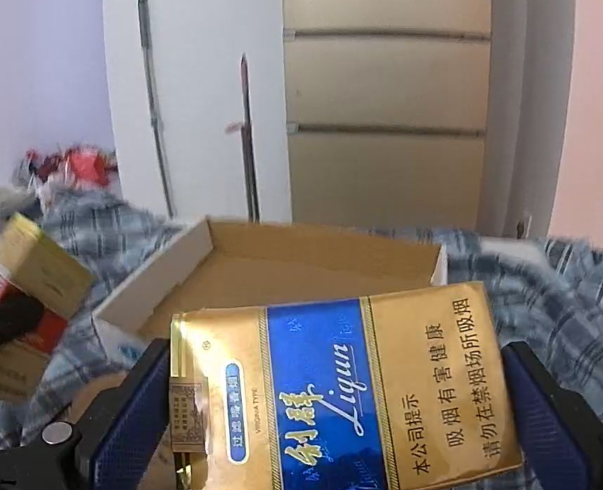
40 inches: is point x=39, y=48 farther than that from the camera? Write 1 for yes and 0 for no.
1
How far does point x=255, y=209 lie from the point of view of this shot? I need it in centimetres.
The depth is 143.9 centimetres.
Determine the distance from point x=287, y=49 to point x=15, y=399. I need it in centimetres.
Estimated: 100.1 centimetres.
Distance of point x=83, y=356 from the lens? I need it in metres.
Somewhere near 0.304 metres.
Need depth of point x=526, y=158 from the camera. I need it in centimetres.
Somewhere near 135.1 centimetres.
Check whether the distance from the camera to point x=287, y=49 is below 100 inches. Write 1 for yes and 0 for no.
1
